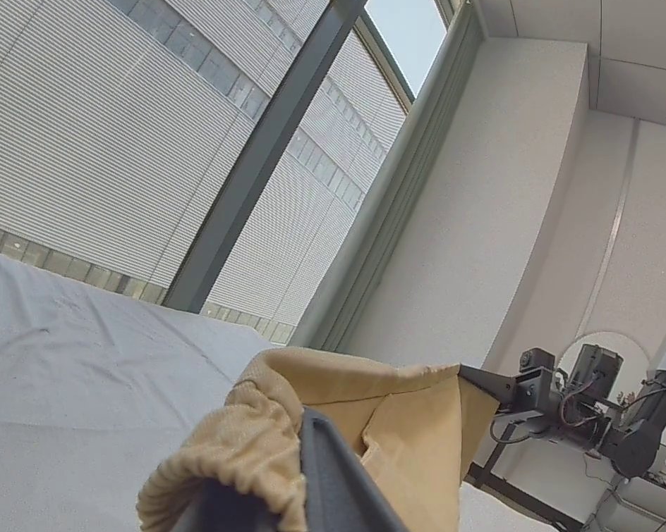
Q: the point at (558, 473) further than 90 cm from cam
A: yes
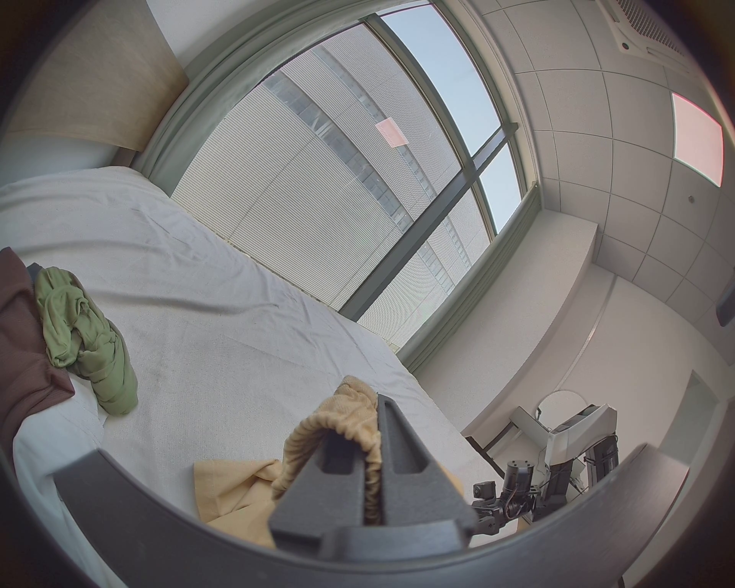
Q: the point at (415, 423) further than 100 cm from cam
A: no
